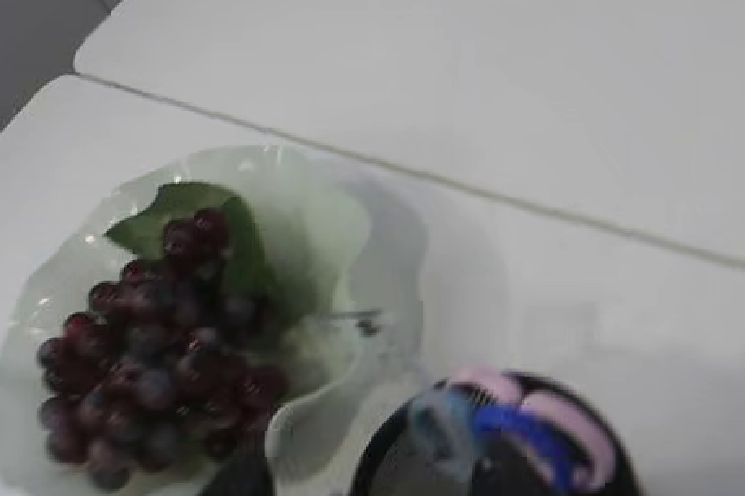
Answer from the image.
Would nudging the camera rightward bring the scissors at (534, 426) closer to the middle of the view? yes
Which one, the grape at (161, 366) or the scissors at (534, 426), is not the rightmost of the two? the grape
By the rule that equal-sized things look smaller with distance, which of two equal-sized objects at these positions would seem smallest, the scissors at (534, 426) or the grape at (161, 366)? the grape
Consider two claims. First: the grape at (161, 366) is farther from the lens than the scissors at (534, 426). Second: the scissors at (534, 426) is farther from the lens than the grape at (161, 366). Which one is wrong, the second claim or the first claim? the second claim
Which side of the image has the grape at (161, 366) in it, left or right? left
